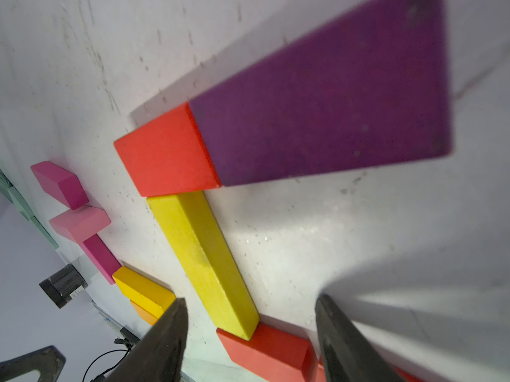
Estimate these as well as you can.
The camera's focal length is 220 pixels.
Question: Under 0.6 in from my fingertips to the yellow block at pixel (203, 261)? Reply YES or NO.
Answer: NO

